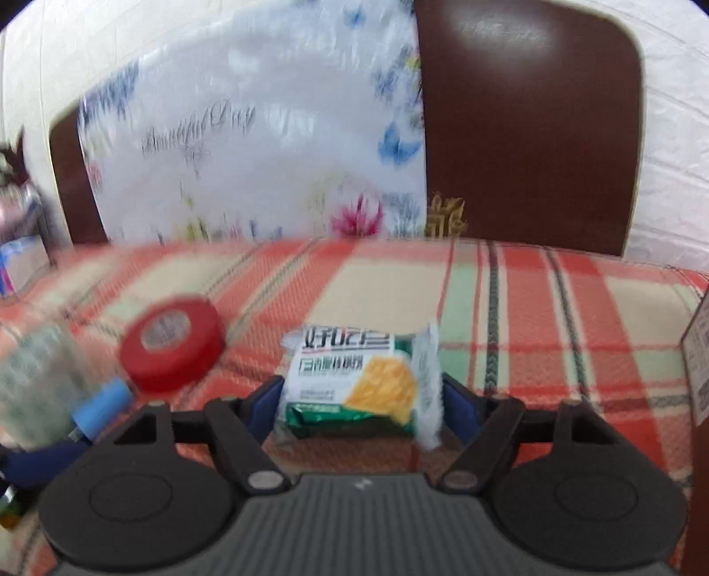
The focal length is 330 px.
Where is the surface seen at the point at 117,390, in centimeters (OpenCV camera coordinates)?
(-13.3, 4.6, 13.8)

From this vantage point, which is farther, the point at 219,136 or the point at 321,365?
the point at 219,136

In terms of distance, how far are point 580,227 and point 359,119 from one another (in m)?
0.215

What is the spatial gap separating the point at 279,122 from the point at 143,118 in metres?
0.188

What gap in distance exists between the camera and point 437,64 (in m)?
0.204

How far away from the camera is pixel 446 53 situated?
197 mm

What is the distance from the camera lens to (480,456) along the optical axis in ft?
0.208

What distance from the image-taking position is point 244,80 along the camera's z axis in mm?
239

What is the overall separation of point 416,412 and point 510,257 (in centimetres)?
16.8

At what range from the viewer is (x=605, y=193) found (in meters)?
0.219

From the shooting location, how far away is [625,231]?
23.0cm

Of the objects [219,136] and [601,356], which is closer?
[601,356]

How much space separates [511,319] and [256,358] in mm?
146

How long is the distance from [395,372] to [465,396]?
0.032 meters

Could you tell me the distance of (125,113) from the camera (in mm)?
273

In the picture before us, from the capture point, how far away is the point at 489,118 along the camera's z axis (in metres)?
0.218

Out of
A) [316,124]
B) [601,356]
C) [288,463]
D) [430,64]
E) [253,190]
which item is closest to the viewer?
[288,463]

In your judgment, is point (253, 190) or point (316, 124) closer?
point (316, 124)

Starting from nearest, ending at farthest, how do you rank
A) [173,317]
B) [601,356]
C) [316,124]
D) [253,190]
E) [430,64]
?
[601,356] → [173,317] → [430,64] → [316,124] → [253,190]

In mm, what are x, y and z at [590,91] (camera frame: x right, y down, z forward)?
(186, -175, 177)

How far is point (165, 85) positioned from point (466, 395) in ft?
1.290

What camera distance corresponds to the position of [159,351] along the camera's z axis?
157 millimetres

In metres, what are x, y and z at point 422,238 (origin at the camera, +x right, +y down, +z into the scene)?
(0.054, -0.061, 0.291)
